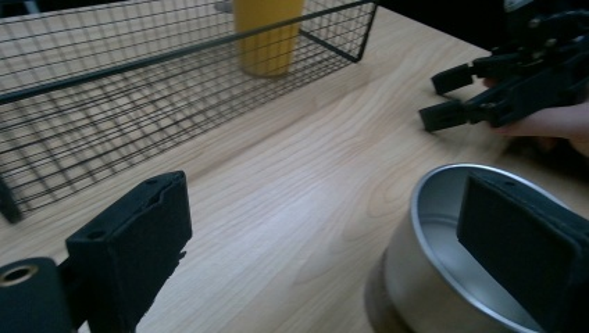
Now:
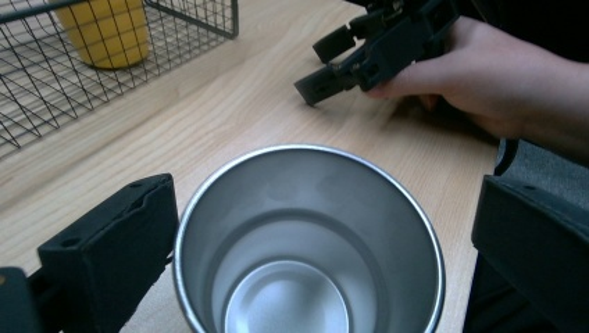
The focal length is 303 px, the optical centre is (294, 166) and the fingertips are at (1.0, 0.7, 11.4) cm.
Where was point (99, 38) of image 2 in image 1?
[265, 58]
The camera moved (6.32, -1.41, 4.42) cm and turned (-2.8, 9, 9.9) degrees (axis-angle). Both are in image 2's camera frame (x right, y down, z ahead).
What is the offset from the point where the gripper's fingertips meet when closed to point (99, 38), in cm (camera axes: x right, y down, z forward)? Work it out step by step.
Match in image 1: (265, 58)
Lens distortion: small
Without the rotation = (265, 58) rotated by (2.8, -9, -9.9) degrees = (194, 48)
Parallax in x = 194 − 99 = 95 px
Pixels from centre = 194 − 294 = -100 px
Depth = (focal length × move right − pixels from centre × move ahead) / parallax = (303 × 6.32 − (-100) × 4.42) / 95 = (1914.96 − (-442)) / 95 = 2356.96 / 95 = 24.8 cm
Right of the camera ≈ -16.2 cm
Down from the camera ≈ -10.6 cm
From the fingertips = (right, down, depth) − fingertips = (-16.2, -10.6, 24.8) − (1.0, 0.7, 11.4) = (-17.2, -11.3, 13.4) cm
Between the fingers? no
